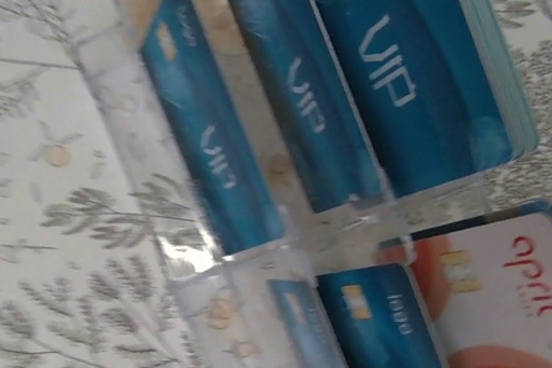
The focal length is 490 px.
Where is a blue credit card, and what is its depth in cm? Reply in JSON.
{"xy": [242, 212], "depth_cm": 16.1}
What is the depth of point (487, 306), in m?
0.120
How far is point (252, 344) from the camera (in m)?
0.218
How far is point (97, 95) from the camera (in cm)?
21.1
